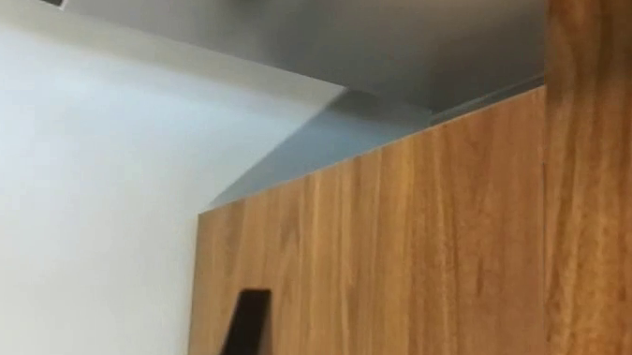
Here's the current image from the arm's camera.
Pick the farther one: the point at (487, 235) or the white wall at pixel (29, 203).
It would be the white wall at pixel (29, 203).
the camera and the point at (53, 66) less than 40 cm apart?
Nope
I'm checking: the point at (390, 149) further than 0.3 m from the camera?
Yep
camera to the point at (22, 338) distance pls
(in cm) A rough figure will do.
68 cm.
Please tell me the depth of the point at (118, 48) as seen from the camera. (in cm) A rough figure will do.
79 cm from the camera.
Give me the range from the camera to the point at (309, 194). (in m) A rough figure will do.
Approximately 0.55 m.
